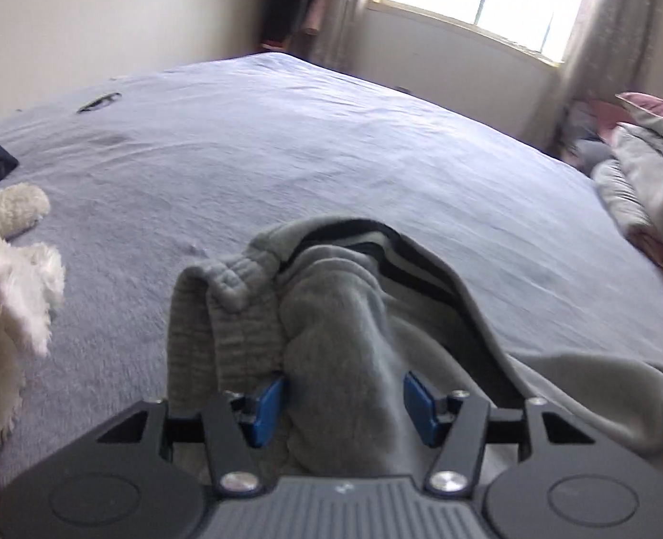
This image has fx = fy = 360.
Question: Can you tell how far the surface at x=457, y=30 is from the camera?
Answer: 1.880 m

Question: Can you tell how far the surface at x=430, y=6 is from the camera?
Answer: 1.910 m

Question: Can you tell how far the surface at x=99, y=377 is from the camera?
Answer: 0.182 m

